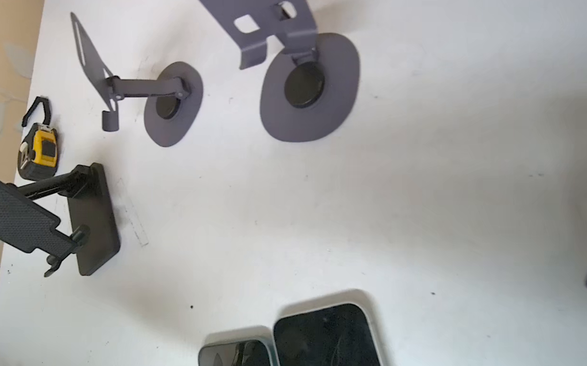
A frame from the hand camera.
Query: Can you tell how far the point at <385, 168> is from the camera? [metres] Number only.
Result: 0.225
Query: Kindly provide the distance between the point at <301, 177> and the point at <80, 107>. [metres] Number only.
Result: 0.359
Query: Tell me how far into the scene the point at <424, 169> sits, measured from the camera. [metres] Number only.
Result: 0.215
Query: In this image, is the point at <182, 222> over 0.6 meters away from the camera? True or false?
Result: false
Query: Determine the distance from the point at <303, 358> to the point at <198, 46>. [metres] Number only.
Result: 0.290
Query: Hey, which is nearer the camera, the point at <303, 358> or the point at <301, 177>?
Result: point at <303, 358>
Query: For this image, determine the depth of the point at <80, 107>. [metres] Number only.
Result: 0.418
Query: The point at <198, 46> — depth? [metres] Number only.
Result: 0.331
